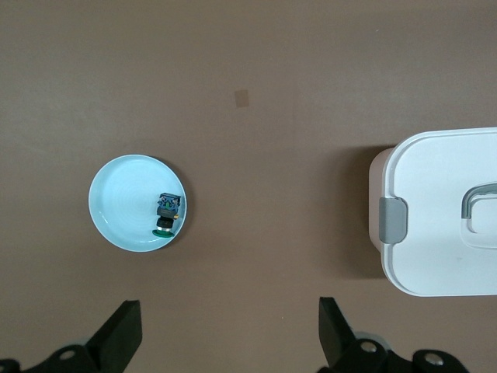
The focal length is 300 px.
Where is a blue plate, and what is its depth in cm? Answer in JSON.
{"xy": [126, 188], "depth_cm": 56.9}
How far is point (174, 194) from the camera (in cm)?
56.8
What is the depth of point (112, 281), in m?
0.601
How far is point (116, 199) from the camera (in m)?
0.572
